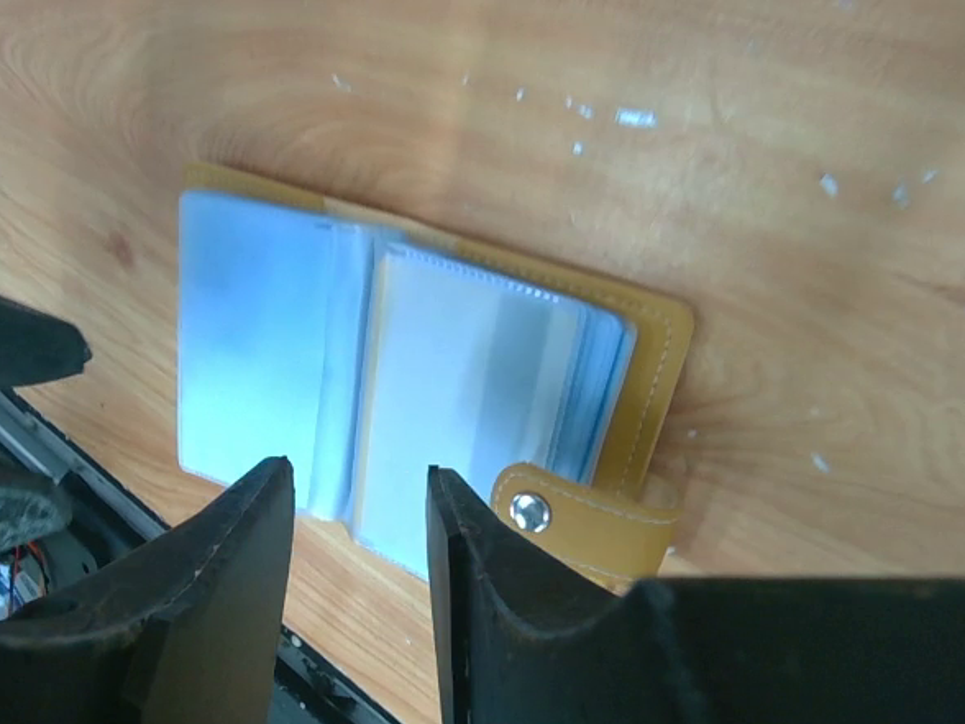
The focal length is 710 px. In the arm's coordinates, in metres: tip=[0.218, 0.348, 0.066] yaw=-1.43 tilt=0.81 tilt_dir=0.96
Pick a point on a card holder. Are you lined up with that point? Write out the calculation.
Card holder: pixel (278, 414)
Where the gripper would land if lowered vertically: (462, 415)
Gap right in the image ≈ -0.065 m
Gap up in the image ≈ -0.014 m
Image right, in the arm's axes = (cos(yaw), sin(yaw)) = (cos(-1.43), sin(-1.43)) = (0.140, -0.990)
Image up, in the arm's axes = (-sin(yaw), cos(yaw)) = (0.990, 0.140)
Move = gap right × image right + gap up × image up = -0.065 × (0.140, -0.990) + (-0.014) × (0.990, 0.140) = (-0.023, 0.062) m
New position = tip + move = (0.218, 0.348) + (-0.023, 0.062) = (0.195, 0.410) m
Distance to move = √((-0.023)² + 0.062²) = 0.066 m
Lined up (within 0.02 m)? 0.066 ≥ 0.02, so no
